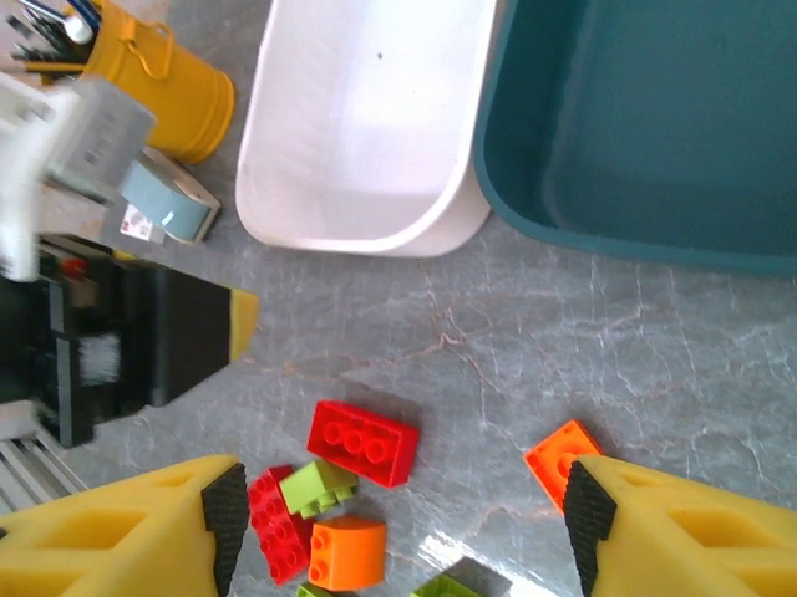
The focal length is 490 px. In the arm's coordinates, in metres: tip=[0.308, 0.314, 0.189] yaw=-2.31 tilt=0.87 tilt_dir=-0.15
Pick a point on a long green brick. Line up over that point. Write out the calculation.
Long green brick: pixel (319, 485)
Going straight down, the gripper lands at: (598, 436)
Offset right in the image ≈ -0.146 m
Offset up in the image ≈ -0.029 m
Image right, in the arm's axes = (cos(yaw), sin(yaw)) = (cos(-2.31), sin(-2.31)) = (-0.674, -0.739)
Image up, in the arm's axes = (-sin(yaw), cos(yaw)) = (0.739, -0.674)
Move = offset right * image right + offset up * image up = -0.146 * (-0.674, -0.739) + (-0.029) * (0.739, -0.674) = (0.077, 0.127) m
New position = tip + move = (0.308, 0.314) + (0.077, 0.127) = (0.385, 0.441) m
Length of the move = sqrt(0.077^2 + 0.127^2) = 0.149 m
Lined up before moving (within 0.02 m)? 0.149 >= 0.02, so no
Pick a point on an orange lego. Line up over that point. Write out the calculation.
Orange lego: pixel (552, 457)
Going straight down, the gripper lands at: (598, 436)
Offset right in the image ≈ -0.020 m
Offset up in the image ≈ -0.010 m
Image right, in the arm's axes = (cos(yaw), sin(yaw)) = (cos(-2.31), sin(-2.31)) = (-0.674, -0.739)
Image up, in the arm's axes = (-sin(yaw), cos(yaw)) = (0.739, -0.674)
Move = offset right * image right + offset up * image up = -0.020 * (-0.674, -0.739) + (-0.010) * (0.739, -0.674) = (0.006, 0.022) m
New position = tip + move = (0.308, 0.314) + (0.006, 0.022) = (0.314, 0.336) m
Length of the move = sqrt(0.006^2 + 0.022^2) = 0.023 m
Lined up before moving (within 0.02 m)? 0.023 >= 0.02, so no
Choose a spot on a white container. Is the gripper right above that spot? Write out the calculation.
White container: pixel (355, 158)
Going straight down, the gripper lands at: (598, 436)
Offset right in the image ≈ -0.144 m
Offset up in the image ≈ 0.185 m
Image right, in the arm's axes = (cos(yaw), sin(yaw)) = (cos(-2.31), sin(-2.31)) = (-0.674, -0.739)
Image up, in the arm's axes = (-sin(yaw), cos(yaw)) = (0.739, -0.674)
Move = offset right * image right + offset up * image up = -0.144 * (-0.674, -0.739) + 0.185 * (0.739, -0.674) = (0.234, -0.018) m
New position = tip + move = (0.308, 0.314) + (0.234, -0.018) = (0.542, 0.296) m
Length of the move = sqrt(0.234^2 + (-0.018)^2) = 0.235 m
Lined up (within 0.02 m)? 0.235 >= 0.02, so no
